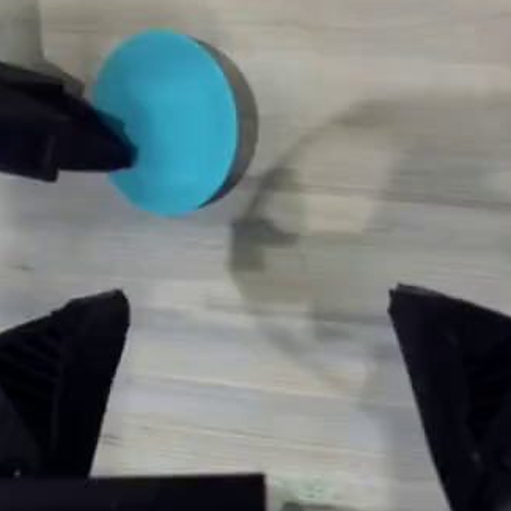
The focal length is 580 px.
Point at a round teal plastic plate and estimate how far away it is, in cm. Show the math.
Position in the image: (162, 88)
Endpoints: (144, 32), (192, 209)
Span in the image = sqrt((192 - 144)^2 + (209 - 32)^2) = 183 px
True span ≈ 12.0 cm
Depth = focal length * true span / span in the image = 580 * 12.0 / 183 = 38.0 cm
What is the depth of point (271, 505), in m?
0.43
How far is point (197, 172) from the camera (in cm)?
38.8
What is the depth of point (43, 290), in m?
0.42
